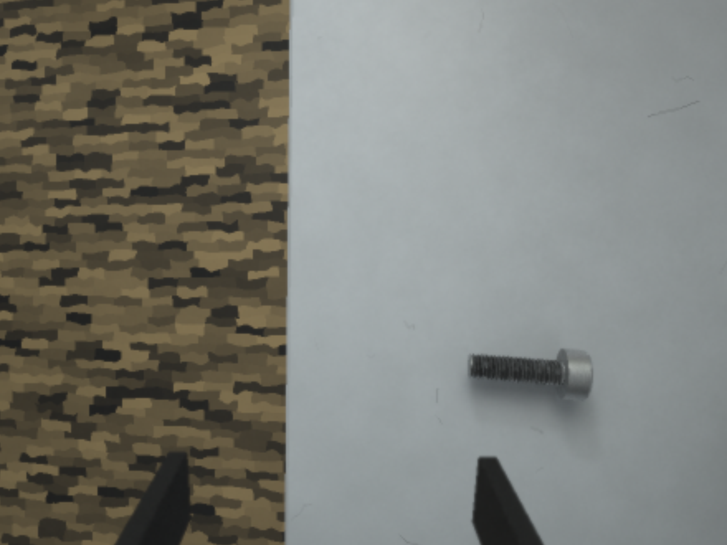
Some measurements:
Of the bolt at (559, 372) and point (238, 479), the more distant from the viewpoint is point (238, 479).
Between the bolt at (559, 372) and point (238, 479), the distance is 78.9 centimetres.
The distance from the camera to point (636, 336) is 20.1 centimetres.
The distance between the lens and point (665, 486) is 19.7 centimetres.
Measured from the camera, the farther of point (14, 473) and point (678, 70) is point (14, 473).
The depth at point (248, 58) is 88.4 centimetres.
As the crow flies, point (88, 270) to point (14, 473) is 40.7 centimetres.
Point (88, 270) appears at a camera distance of 90.0 centimetres.
